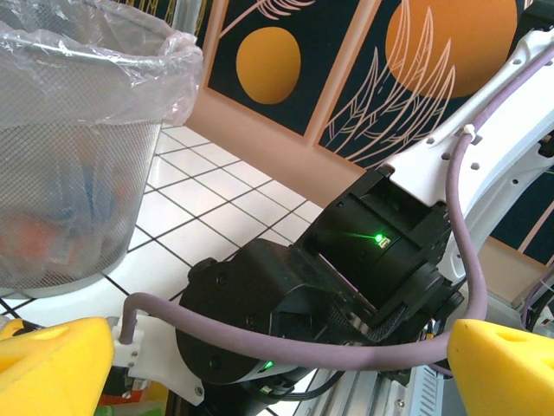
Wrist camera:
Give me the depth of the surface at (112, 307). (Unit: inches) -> ~15.7 inches
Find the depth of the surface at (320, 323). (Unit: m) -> ~0.193 metres
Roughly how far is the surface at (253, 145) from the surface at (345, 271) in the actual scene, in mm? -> ~734 millimetres
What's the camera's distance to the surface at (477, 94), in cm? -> ~24.9 centimetres
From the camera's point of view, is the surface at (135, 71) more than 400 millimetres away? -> no
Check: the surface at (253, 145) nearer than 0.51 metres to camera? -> no
